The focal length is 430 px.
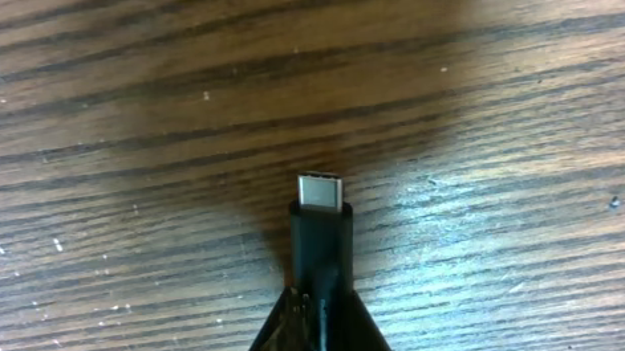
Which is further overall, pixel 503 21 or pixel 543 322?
pixel 543 322

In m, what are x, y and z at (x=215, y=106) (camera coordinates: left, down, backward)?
(0.017, -0.013, -0.078)

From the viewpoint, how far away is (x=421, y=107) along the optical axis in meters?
0.077

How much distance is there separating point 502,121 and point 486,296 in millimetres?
43

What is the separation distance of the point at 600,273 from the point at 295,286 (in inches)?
2.68

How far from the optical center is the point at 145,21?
7.2 centimetres

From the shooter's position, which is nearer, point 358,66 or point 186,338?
point 358,66

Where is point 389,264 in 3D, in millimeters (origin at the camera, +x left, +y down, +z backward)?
(-17, 19, -95)

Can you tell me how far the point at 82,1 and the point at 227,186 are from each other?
0.133ft

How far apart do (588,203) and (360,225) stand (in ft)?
0.154

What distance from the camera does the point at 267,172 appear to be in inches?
3.33

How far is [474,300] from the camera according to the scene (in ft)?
0.325

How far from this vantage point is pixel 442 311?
3.98 inches

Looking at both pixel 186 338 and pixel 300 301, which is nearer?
pixel 300 301

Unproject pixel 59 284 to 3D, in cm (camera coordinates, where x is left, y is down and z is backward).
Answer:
(5.8, 2.5, -10.1)

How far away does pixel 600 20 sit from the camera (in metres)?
0.069

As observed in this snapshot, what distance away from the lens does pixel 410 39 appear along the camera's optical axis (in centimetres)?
7.1

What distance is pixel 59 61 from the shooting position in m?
0.076

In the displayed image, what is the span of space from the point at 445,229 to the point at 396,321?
0.091 feet

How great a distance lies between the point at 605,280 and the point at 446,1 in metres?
0.074

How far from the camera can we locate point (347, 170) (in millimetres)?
84
